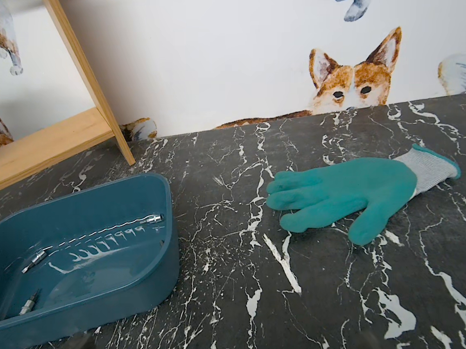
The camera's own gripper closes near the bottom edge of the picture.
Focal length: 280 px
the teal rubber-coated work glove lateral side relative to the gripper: Right.
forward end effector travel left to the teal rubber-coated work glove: 9.3 inches.
